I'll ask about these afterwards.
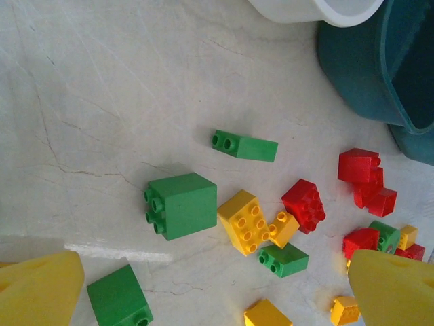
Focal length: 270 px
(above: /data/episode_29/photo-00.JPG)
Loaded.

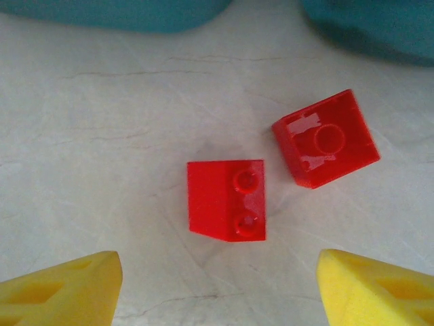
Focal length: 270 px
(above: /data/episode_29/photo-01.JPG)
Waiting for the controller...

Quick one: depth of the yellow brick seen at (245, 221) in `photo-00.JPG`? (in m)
Roughly 0.222 m from the viewpoint.

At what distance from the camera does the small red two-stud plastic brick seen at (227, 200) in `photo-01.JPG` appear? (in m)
Close to 0.101 m.

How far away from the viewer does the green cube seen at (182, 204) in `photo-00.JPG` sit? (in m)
I'd estimate 0.171 m.

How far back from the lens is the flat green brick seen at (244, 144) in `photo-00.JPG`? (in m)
Somewhere near 0.186 m.

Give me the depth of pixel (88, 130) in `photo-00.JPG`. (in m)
It's about 0.159 m away.

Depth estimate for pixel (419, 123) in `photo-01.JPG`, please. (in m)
Close to 0.132 m.

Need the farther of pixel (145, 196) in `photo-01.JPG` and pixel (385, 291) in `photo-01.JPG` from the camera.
The farther one is pixel (145, 196) in `photo-01.JPG`.

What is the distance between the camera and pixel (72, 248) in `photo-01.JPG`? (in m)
That's 0.130 m.

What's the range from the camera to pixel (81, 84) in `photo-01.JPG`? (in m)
That's 0.129 m.

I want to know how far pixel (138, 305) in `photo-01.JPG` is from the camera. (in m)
0.130 m from the camera.

